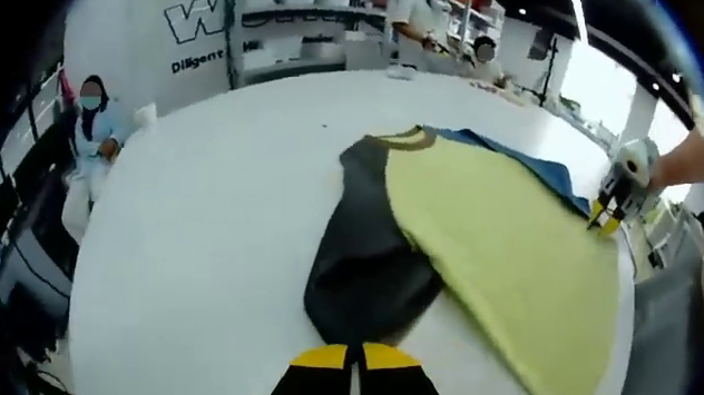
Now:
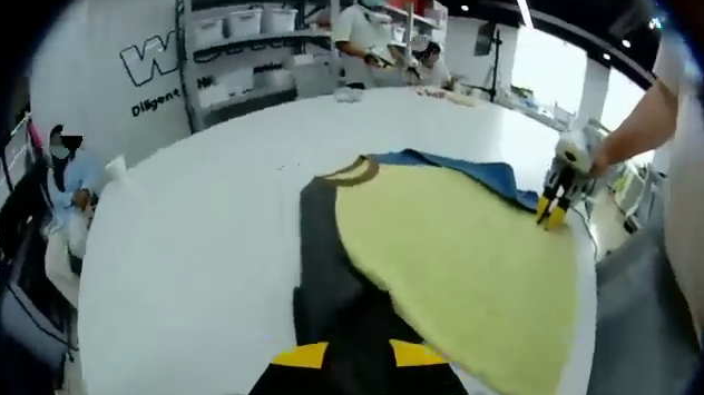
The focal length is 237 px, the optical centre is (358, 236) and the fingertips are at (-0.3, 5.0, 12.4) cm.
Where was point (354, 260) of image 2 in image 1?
[401, 221]
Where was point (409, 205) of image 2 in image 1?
[465, 182]
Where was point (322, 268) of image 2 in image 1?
[356, 222]
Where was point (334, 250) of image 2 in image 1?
[379, 208]
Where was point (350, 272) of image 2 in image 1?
[391, 230]
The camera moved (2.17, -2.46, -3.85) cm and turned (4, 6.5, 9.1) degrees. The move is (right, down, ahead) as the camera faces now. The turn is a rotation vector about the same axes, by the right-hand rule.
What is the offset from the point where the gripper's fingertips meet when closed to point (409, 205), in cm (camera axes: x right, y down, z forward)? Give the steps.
In image 1: (465, 182)
Lens distortion: too large to triangulate
Depth by eye ≈ 34.3 cm
Right of the camera ≈ 7.6 cm
Down from the camera ≈ -4.7 cm
From the fingertips = (right, down, depth) - fingertips = (7.6, -4.7, 34.3) - (-0.3, 5.0, 12.4) = (7.9, -9.7, 21.9) cm
Between the fingers? no
